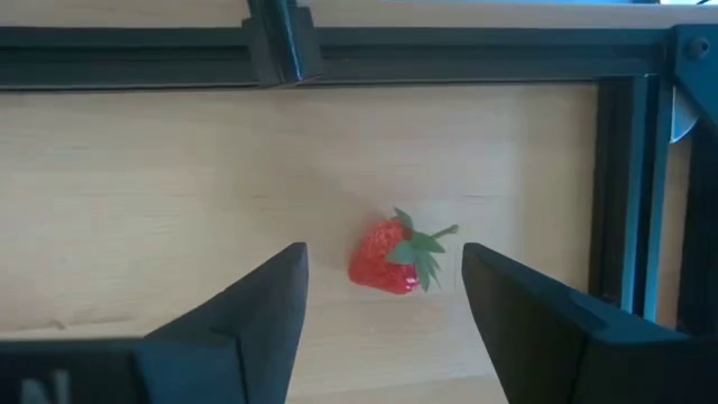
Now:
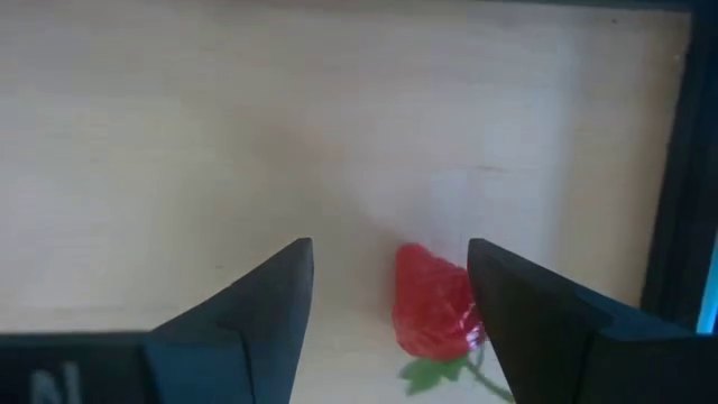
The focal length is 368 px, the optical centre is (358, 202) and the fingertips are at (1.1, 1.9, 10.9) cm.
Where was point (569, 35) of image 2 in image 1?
[513, 105]
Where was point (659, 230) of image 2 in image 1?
[594, 234]
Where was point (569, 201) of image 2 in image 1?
[527, 216]
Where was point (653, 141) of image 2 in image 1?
[582, 174]
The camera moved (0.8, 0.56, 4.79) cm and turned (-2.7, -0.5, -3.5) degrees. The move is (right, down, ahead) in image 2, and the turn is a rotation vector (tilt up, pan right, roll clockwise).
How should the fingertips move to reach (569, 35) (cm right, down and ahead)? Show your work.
Match in image 1: (513, 105)
Lens distortion: small
Corrected for the turn = (513, 105) rotated by (2.7, 0.5, 3.5) degrees = (525, 96)
Shift in y = 96 - 35 = 61 px
Pixels from centre = 96 - 202 = -106 px
Depth = (focal length * move down - pixels from centre * move ahead) / shift = (368 * 0.56 - (-106) * 4.79) / 61 = (206.08 - (-507.74)) / 61 = 713.82 / 61 = 11.7 cm
Right of the camera = (x - centre x) * depth / focal length = (569 - 358) * 11.7 / 368 = 6.7 cm
Down from the camera = (y - centre y) * depth / focal length = (35 - 202) * 11.7 / 368 = -5.3 cm
From the fingertips = (right, down, depth) - fingertips = (6.7, -5.3, 11.7) - (1.1, 1.9, 10.9) = (5.6, -7.2, 0.8) cm
Between the fingers? no
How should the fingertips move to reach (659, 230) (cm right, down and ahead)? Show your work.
Match in image 1: (594, 234)
Lens distortion: small
Corrected for the turn = (594, 234) rotated by (2.7, 0.5, 3.5) degrees = (596, 231)
Shift in x = 596 - 659 = -63 px
Pixels from centre = 596 - 358 = 238 px
Depth = (focal length * move right - pixels from centre * move ahead) / shift = (368 * 0.8 - 238 * 4.79) / (-63) = (294.4 - 1140.02) / (-63) = -845.62 / (-63) = 13.4 cm
Right of the camera = (x - centre x) * depth / focal length = (659 - 358) * 13.4 / 368 = 11.0 cm
Down from the camera = (y - centre y) * depth / focal length = (230 - 202) * 13.4 / 368 = 1.0 cm
From the fingertips = (right, down, depth) - fingertips = (11.0, 1.0, 13.4) - (1.1, 1.9, 10.9) = (9.9, -0.9, 2.5) cm
Between the fingers? no
